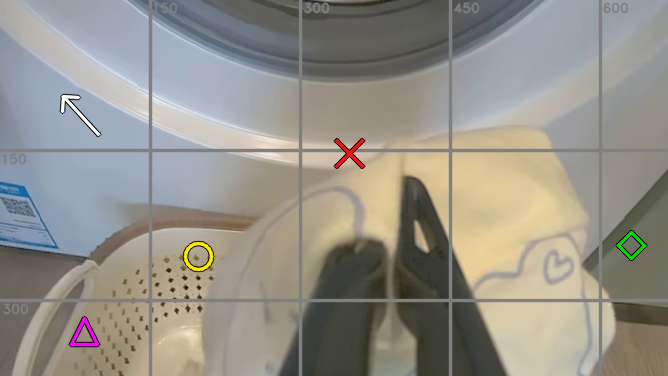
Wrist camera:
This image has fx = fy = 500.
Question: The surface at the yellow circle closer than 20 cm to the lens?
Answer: No.

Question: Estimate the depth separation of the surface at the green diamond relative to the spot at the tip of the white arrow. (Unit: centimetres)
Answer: Depth difference is 6.6 cm.

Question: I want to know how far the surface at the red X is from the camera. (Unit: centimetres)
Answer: Maybe 39.7 cm.

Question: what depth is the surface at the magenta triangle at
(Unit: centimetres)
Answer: Roughly 43.3 cm.

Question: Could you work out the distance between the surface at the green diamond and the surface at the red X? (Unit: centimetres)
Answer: Estimated: 27.8 cm.

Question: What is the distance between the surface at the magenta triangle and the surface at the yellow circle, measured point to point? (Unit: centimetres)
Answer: About 10.7 cm, straight-line.

